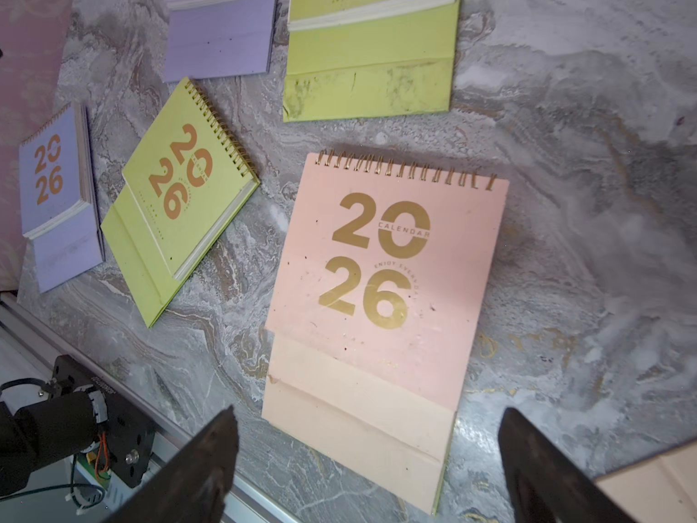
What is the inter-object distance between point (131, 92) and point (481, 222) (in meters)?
0.449

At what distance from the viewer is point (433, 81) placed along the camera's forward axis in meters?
0.225

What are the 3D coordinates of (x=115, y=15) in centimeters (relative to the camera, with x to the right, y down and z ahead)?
(-31.0, -30.6, 41.6)

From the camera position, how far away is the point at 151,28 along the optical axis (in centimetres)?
38.2

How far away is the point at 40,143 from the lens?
18.07 inches

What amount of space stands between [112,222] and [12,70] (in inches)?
12.19

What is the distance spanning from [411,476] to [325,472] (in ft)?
0.263

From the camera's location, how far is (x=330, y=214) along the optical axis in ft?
0.750

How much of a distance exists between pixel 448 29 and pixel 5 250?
0.710 meters

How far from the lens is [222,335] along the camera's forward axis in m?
0.317

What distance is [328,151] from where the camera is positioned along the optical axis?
0.885ft

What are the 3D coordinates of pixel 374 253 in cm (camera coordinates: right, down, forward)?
(1.8, -0.6, 21.1)

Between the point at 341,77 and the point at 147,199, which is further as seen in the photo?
the point at 147,199

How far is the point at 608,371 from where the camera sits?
0.593ft

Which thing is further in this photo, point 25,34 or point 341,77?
point 25,34

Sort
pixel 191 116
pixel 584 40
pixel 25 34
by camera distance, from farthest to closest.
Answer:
1. pixel 25 34
2. pixel 191 116
3. pixel 584 40

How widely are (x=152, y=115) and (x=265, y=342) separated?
294 millimetres

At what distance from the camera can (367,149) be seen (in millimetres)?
254

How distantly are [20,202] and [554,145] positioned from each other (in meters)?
0.672

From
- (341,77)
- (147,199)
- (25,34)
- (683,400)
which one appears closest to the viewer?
(683,400)

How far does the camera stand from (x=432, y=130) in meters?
0.231

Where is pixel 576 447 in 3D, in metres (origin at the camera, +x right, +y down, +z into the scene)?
(0.142, 0.108, 0.187)

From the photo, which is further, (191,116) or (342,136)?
(191,116)
